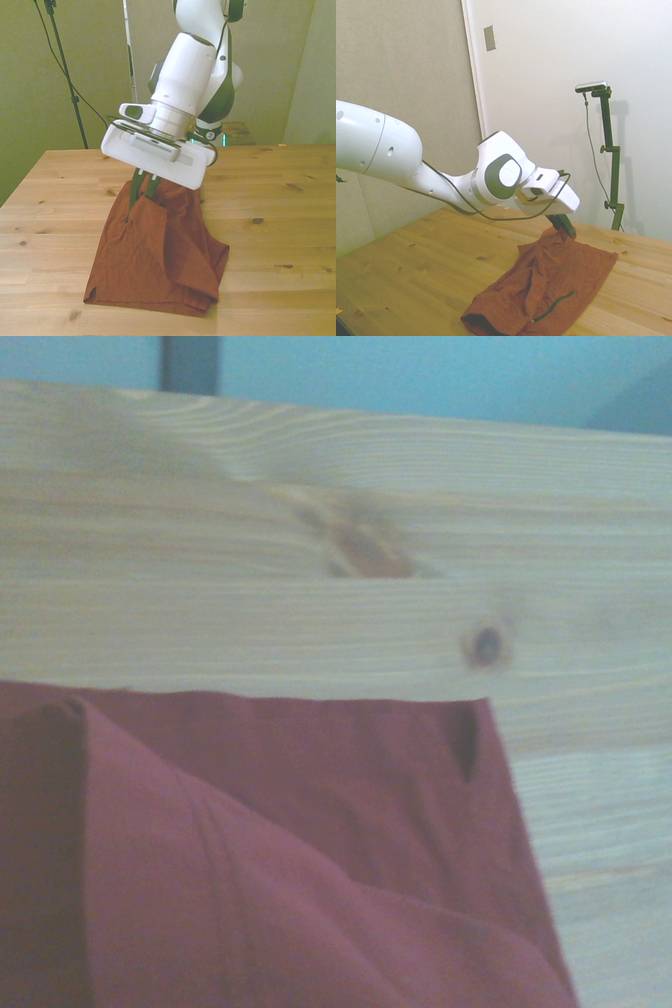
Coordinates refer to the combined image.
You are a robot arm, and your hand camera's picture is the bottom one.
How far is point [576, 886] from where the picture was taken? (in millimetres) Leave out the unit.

293

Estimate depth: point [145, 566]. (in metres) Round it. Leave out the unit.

0.30

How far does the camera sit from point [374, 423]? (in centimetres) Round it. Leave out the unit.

38

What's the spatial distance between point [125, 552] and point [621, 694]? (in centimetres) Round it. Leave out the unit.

20

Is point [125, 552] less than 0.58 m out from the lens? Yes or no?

yes

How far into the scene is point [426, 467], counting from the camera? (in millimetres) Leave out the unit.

376

